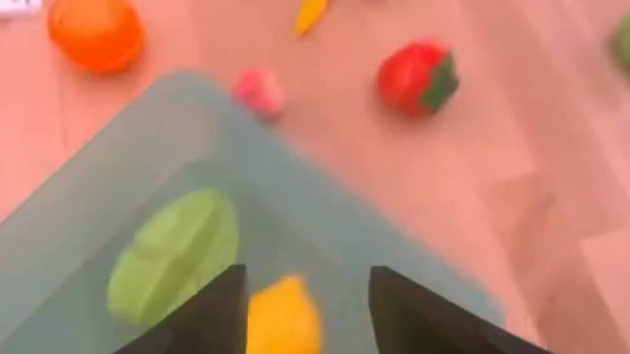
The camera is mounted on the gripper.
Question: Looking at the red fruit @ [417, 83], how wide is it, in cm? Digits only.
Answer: 4.6

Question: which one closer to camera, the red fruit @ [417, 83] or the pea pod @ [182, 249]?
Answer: pea pod

